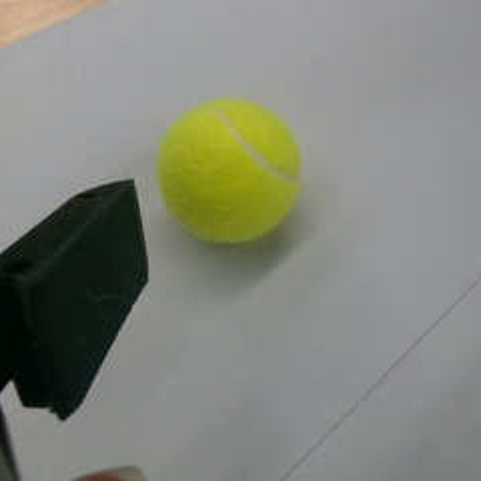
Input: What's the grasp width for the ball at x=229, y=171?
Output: My estimate is 0.061 m.
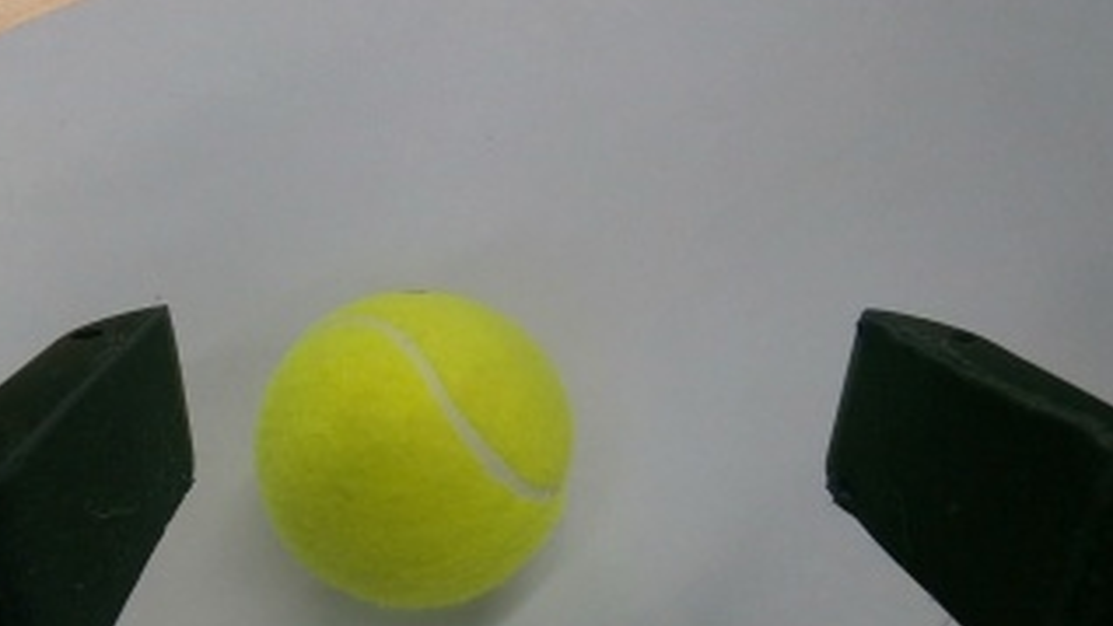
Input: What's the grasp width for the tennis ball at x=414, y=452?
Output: My estimate is 0.061 m.
